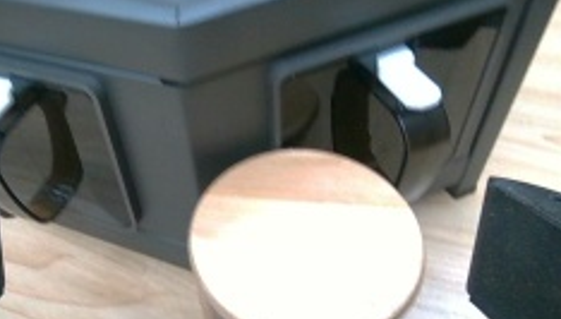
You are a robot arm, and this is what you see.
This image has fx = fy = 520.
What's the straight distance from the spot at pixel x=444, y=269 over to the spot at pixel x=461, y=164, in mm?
49 millimeters.
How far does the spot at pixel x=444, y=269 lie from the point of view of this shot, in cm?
25.5 centimeters.
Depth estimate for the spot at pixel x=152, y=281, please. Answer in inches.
9.5 inches.
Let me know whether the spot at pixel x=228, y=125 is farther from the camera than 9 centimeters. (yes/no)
Yes.
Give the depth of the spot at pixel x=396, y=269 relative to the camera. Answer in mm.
121 millimeters.
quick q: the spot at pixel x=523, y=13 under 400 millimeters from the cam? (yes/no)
Yes.
